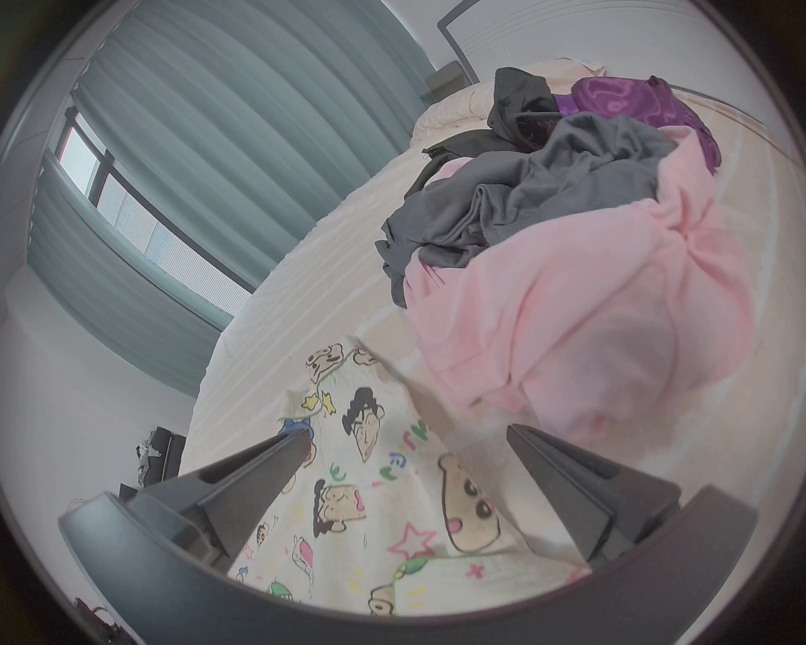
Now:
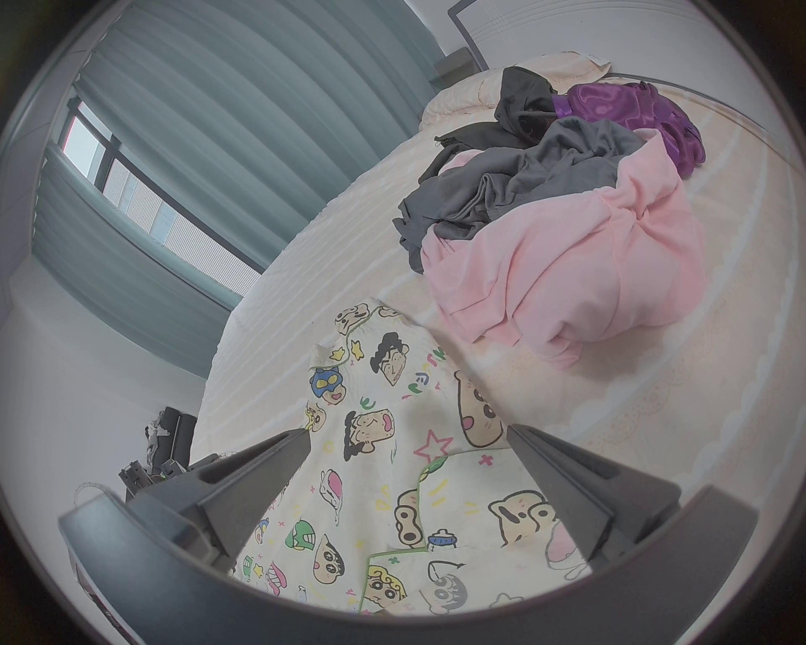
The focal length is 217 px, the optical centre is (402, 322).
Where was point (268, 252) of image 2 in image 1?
[260, 274]
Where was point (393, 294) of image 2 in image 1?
[372, 332]
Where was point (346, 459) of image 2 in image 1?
[315, 535]
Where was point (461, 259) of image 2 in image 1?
[451, 297]
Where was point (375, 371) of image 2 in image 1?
[348, 432]
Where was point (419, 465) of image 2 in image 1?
[394, 562]
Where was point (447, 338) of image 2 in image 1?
[433, 397]
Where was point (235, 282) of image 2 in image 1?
[228, 304]
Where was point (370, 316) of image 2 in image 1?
[344, 361]
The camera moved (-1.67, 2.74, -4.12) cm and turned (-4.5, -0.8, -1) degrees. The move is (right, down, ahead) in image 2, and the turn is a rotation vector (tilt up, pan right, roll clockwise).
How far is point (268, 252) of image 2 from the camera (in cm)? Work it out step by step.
In image 1: (260, 274)
Lens distortion: too large to triangulate
Depth by eye ≈ 128.4 cm
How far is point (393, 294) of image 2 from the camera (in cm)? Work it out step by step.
In image 1: (372, 332)
Lens distortion: small
Without the rotation = (372, 332) rotated by (4.5, 0.8, 1) degrees = (375, 314)
Shift in y = 314 − 294 = 20 px
Pixels from centre = 314 − 322 = -8 px
Depth = (focal length × move down − pixels from centre × move ahead) / shift = (217 × 2.74 − (-8) × (-4.12)) / 20 = (594.58 − 32.96) / 20 = 561.62 / 20 = 28.1 cm
